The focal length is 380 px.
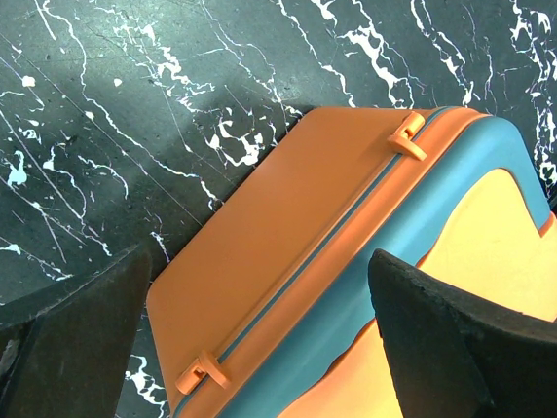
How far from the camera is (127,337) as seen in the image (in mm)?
125

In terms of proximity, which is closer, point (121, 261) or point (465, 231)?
point (121, 261)

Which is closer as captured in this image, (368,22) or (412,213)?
(412,213)

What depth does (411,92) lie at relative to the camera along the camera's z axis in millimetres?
336

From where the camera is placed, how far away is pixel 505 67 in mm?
379

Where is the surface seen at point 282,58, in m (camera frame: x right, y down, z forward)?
(0.003, -0.109, 0.276)

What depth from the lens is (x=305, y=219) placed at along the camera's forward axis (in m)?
0.192

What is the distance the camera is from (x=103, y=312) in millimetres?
107

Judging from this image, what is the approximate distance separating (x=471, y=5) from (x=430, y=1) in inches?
1.91

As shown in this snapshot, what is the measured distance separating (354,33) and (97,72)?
7.50 inches

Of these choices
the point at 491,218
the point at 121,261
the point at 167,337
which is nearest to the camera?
the point at 121,261

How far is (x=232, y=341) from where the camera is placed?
16.5cm

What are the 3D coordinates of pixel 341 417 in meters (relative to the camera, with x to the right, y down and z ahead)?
(0.027, 0.091, 0.167)

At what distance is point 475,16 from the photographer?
0.345m

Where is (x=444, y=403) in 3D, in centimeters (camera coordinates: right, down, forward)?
(3.8, 4.5, 8.9)

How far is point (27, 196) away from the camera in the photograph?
22.7 cm

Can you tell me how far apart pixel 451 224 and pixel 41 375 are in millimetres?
156

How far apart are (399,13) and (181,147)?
20.7 centimetres

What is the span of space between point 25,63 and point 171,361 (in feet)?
0.602

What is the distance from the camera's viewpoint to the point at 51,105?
0.220 metres

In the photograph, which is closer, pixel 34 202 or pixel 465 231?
pixel 465 231

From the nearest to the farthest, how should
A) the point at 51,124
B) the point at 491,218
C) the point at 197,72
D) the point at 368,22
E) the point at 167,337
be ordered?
the point at 491,218 < the point at 167,337 < the point at 51,124 < the point at 197,72 < the point at 368,22

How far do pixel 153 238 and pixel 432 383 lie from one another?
217mm
